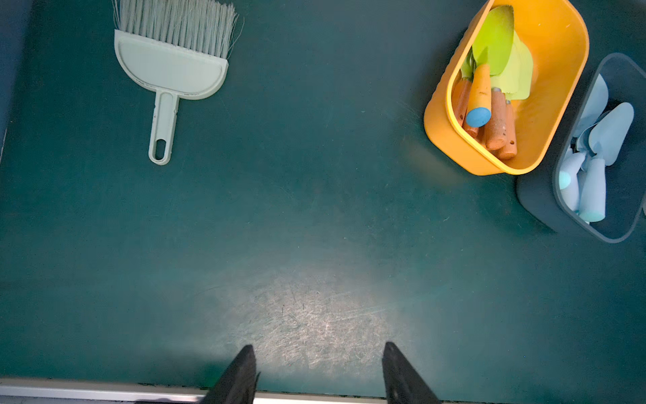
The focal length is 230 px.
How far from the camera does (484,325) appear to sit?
14.04 inches

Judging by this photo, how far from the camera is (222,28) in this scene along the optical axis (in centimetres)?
27.6

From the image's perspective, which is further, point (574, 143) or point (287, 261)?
point (574, 143)

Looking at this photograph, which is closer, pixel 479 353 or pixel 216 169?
pixel 216 169

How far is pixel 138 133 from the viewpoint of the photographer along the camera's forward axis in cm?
26.5

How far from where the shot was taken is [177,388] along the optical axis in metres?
0.274

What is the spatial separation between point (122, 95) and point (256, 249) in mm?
229

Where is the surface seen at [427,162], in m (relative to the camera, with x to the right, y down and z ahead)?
(0.162, -0.071, 0.336)

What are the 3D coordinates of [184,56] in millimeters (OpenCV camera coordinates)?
(-159, -174, 266)

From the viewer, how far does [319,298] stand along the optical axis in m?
0.306

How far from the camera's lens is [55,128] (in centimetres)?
25.0

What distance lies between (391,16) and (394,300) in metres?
0.384

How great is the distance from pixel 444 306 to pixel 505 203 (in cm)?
18.5

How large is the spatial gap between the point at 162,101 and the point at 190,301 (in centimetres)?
22.5

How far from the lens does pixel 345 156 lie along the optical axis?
31.3cm

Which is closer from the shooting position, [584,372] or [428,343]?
[428,343]

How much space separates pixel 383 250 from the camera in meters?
0.324

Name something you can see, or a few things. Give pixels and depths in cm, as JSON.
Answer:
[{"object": "green shovels", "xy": [496, 38], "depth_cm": 31.9}, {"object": "grey-green brush", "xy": [171, 66], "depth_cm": 26.4}]
